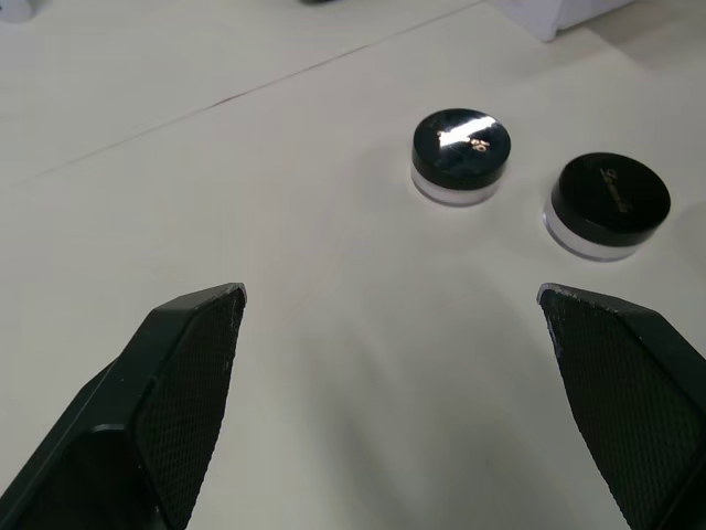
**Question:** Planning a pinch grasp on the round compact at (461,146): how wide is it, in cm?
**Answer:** 4.9cm

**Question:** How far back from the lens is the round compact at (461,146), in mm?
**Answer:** 234mm

